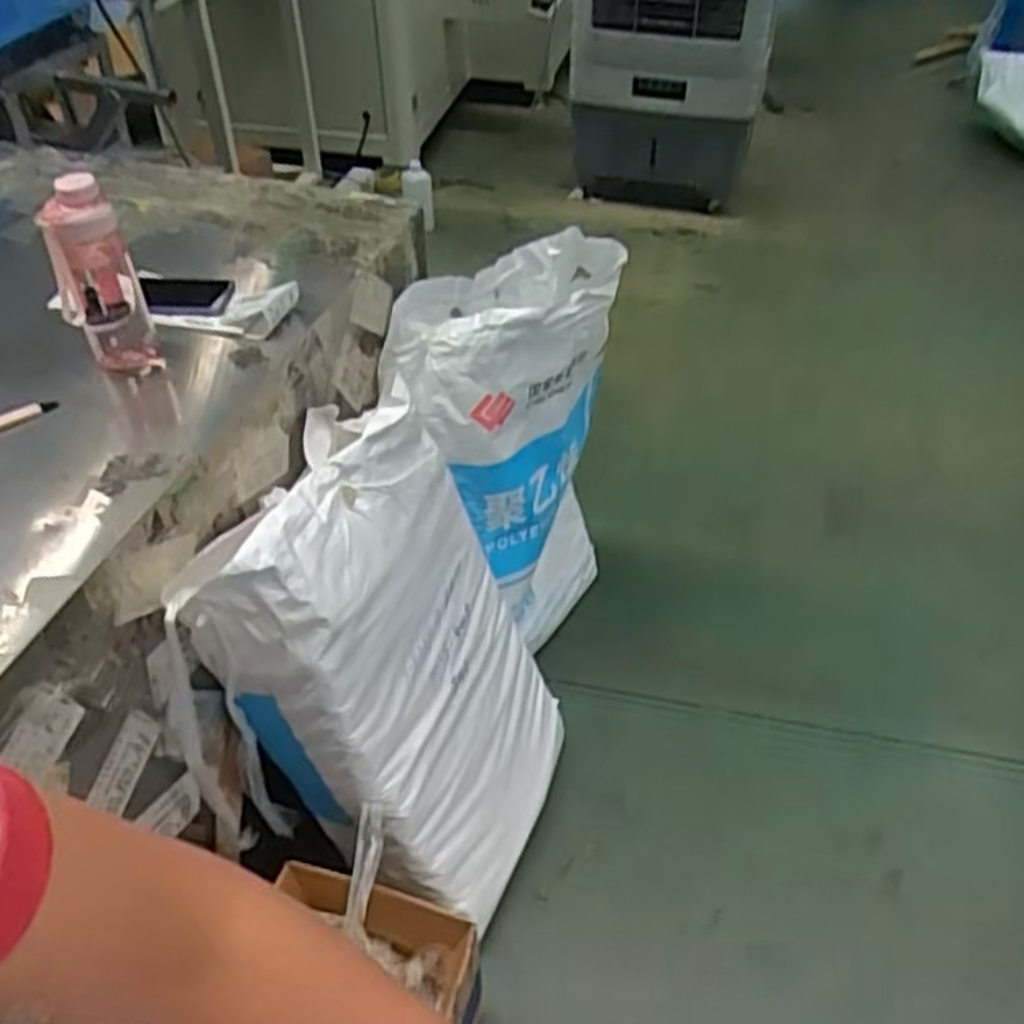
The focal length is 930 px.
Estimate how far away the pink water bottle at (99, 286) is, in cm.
105.0
